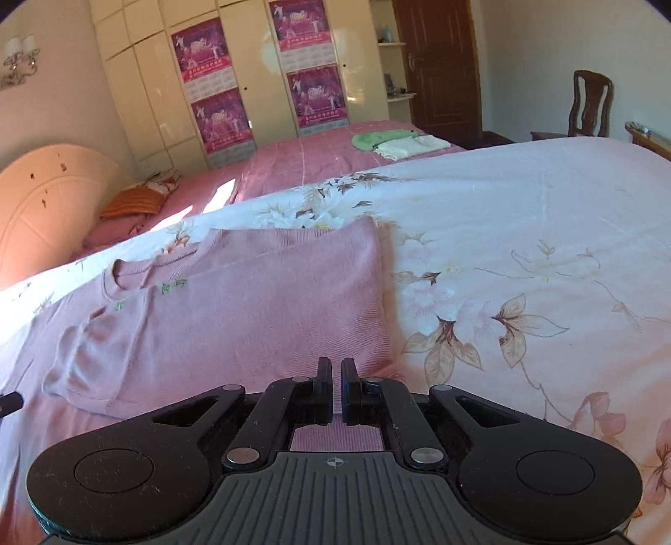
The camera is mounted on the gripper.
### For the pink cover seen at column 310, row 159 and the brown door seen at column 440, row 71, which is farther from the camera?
brown door

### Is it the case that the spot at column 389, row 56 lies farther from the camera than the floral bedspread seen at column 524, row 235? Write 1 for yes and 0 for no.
1

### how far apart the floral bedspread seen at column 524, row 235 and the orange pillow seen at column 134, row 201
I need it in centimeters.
181.5

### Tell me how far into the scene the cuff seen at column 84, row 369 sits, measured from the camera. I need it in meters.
0.219

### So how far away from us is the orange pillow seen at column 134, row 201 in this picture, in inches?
56.8

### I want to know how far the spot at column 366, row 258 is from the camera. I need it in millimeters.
260

